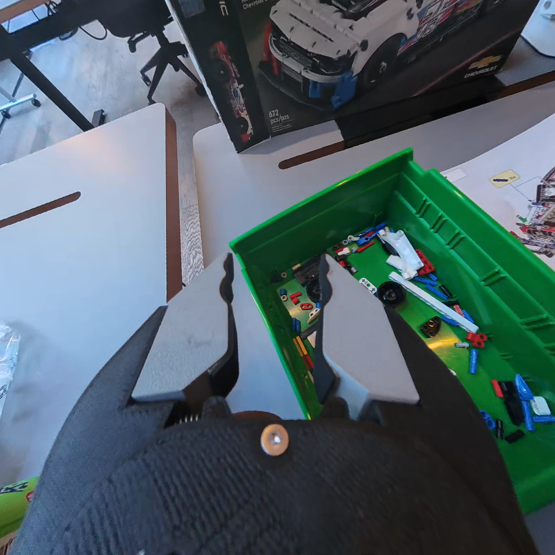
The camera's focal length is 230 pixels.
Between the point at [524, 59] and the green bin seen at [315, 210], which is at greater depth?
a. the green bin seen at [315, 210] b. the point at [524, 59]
b.
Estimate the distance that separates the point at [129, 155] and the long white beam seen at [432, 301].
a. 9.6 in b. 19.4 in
b.
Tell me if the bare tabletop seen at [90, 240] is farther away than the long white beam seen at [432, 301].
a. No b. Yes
b.
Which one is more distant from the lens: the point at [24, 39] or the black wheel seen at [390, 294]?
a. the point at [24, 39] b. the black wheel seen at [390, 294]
a.
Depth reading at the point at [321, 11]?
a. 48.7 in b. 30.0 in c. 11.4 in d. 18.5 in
c.
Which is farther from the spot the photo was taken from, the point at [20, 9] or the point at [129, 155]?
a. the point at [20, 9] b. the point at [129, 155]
a.
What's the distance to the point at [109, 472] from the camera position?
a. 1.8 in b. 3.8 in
a.
